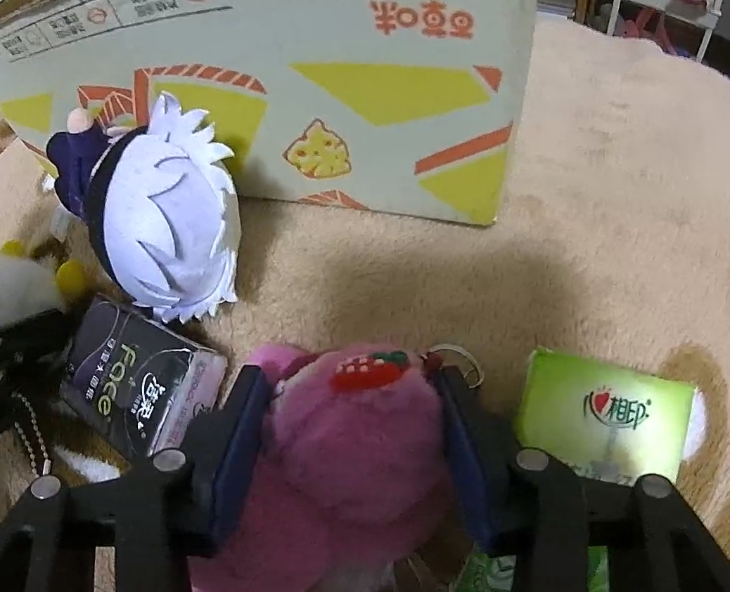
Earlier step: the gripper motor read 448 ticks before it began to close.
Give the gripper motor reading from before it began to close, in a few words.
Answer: 448 ticks
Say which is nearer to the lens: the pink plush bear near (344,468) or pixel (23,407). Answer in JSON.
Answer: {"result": "pink plush bear near (344,468)"}
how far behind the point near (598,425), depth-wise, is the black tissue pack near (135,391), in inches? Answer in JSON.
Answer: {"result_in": 1.1}
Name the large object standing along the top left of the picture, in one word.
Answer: Box
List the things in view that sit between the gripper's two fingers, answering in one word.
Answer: Plush
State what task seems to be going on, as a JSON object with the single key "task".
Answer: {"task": "grasping a pink plush toy"}
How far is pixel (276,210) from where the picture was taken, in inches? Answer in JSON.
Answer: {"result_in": 6.8}
